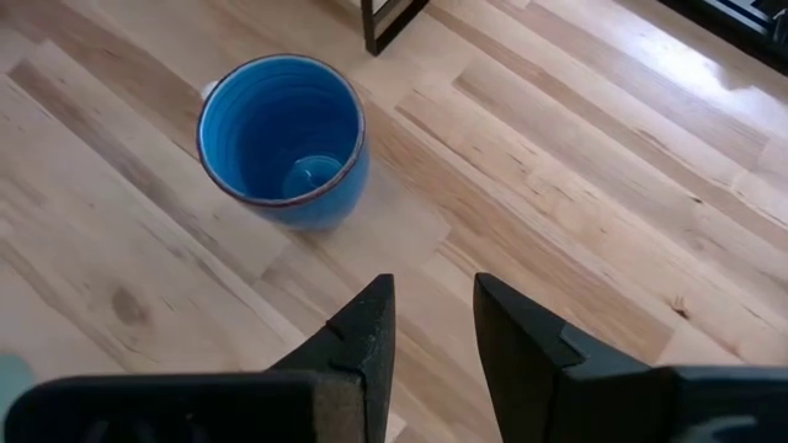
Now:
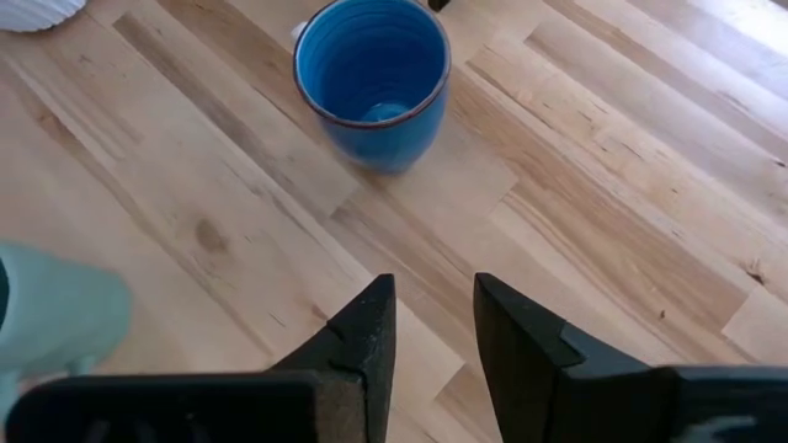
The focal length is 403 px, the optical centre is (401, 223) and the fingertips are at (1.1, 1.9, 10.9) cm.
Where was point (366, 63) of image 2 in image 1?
[283, 120]
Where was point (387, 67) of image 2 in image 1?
[306, 122]
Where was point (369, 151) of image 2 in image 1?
[295, 219]
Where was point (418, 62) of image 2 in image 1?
[332, 120]
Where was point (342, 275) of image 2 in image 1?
[274, 338]
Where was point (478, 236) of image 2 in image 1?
[414, 289]
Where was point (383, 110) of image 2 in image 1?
[307, 167]
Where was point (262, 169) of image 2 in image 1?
[185, 229]
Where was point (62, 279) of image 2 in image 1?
out of view
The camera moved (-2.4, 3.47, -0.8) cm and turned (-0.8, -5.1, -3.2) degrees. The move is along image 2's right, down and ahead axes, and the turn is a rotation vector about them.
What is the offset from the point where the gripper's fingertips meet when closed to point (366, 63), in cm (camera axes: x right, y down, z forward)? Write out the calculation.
Same point in image 1: (283, 120)
Lens distortion: small
Corrected for the turn = (283, 120) rotated by (0.8, 5.1, 3.2) degrees = (327, 111)
Parallax in y = 111 - 63 = 48 px
Pixels from centre = 111 - 223 = -112 px
Depth = (focal length * move down - pixels from centre * move ahead) / parallax = (403 * 3.47 - (-112) * (-0.8)) / 48 = (1398.41 - 89.6) / 48 = 1308.81 / 48 = 27.3 cm
Right of the camera = (x - centre x) * depth / focal length = (366 - 401) * 27.3 / 403 = -2.4 cm
Down from the camera = (y - centre y) * depth / focal length = (63 - 223) * 27.3 / 403 = -10.8 cm
From the fingertips = (right, down, depth) - fingertips = (-2.4, -10.8, 27.3) - (1.1, 1.9, 10.9) = (-3.5, -12.7, 16.4) cm
Is that point where the fingertips would close? no
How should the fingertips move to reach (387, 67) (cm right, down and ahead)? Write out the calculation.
Same point in image 1: (306, 122)
Lens distortion: small
Corrected for the turn = (306, 122) rotated by (0.8, 5.1, 3.2) degrees = (349, 114)
Parallax in y = 114 - 67 = 47 px
Pixels from centre = 114 - 223 = -109 px
Depth = (focal length * move down - pixels from centre * move ahead) / parallax = (403 * 3.47 - (-109) * (-0.8)) / 47 = (1398.41 - 87.2) / 47 = 1311.21 / 47 = 27.9 cm
Right of the camera = (x - centre x) * depth / focal length = (387 - 401) * 27.9 / 403 = -1.0 cm
Down from the camera = (y - centre y) * depth / focal length = (67 - 223) * 27.9 / 403 = -10.8 cm
From the fingertips = (right, down, depth) - fingertips = (-1.0, -10.8, 27.9) - (1.1, 1.9, 10.9) = (-2.1, -12.7, 17.0) cm
Is that point where the fingertips would close? no
